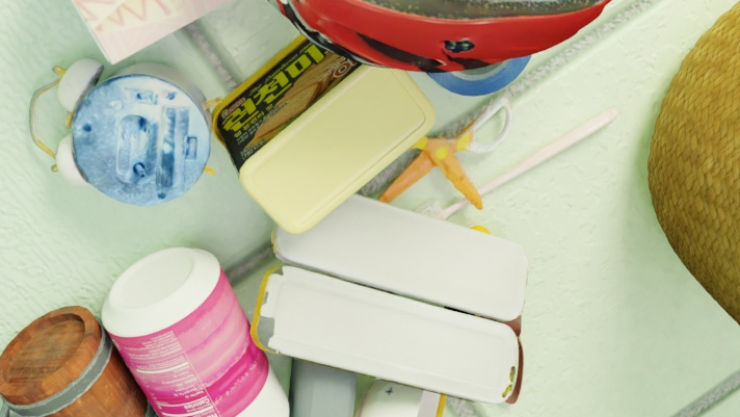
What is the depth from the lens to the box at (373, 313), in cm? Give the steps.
Edges: (261, 283), (522, 351)
True span parallel to the image plane ~ 19.7 cm
Span in pixels = sqrt((522 - 261)**2 + (351 - 283)**2) = 270 px
Focal length ~ 950 px
Depth = focal length * true span / span in pixels = 950 * 19.7 / 270 = 69.3 cm
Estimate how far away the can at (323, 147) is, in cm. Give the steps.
Edges: (250, 196), (405, 72)
True span parallel to the image plane ~ 13.2 cm
Span in pixels = sqrt((405 - 250)**2 + (196 - 72)**2) = 198 px
Depth = focal length * true span / span in pixels = 950 * 13.2 / 198 = 63.3 cm
